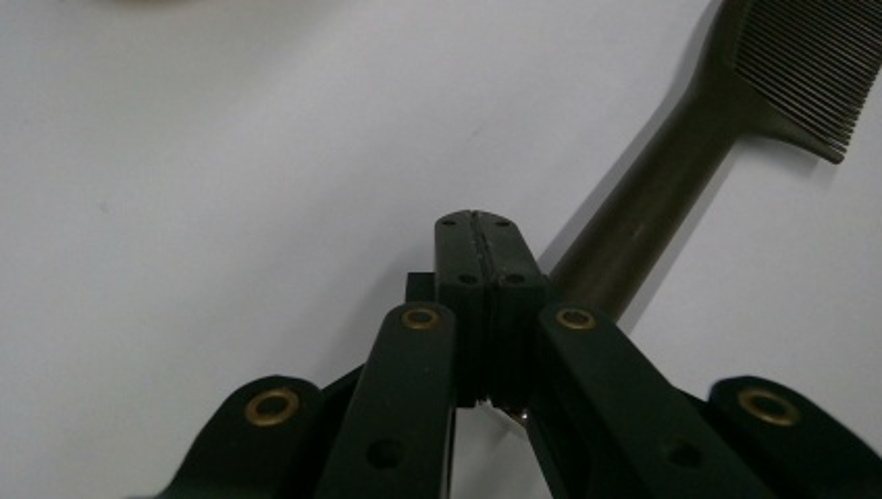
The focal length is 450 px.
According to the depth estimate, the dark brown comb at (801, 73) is 0.136 metres from the camera.
